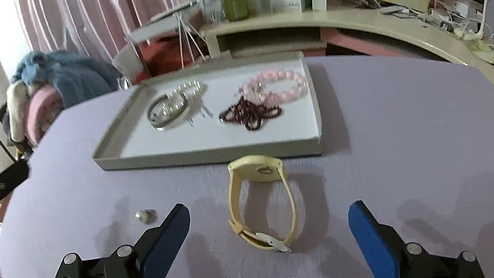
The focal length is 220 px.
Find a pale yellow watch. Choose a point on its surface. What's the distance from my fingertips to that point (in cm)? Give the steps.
Where the fingertips would meet: at (271, 205), depth ≈ 12.9 cm
Pale yellow watch: at (255, 168), depth ≈ 17.8 cm
Forward = object depth − fingertip depth = 17.8 − 12.9 = 4.9 cm
Right of the fingertips ≈ -1.3 cm
Down from the fingertips ≈ -1.8 cm
Total distance = √(forward² + right² + down²) = √(4.9² + (-1.3)² + (-1.8)²) = 5.4 cm
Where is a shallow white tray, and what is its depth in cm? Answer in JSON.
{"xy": [131, 144], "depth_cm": 27.5}
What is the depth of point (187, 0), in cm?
78.5
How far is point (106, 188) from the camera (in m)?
0.225
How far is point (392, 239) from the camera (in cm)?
7.4
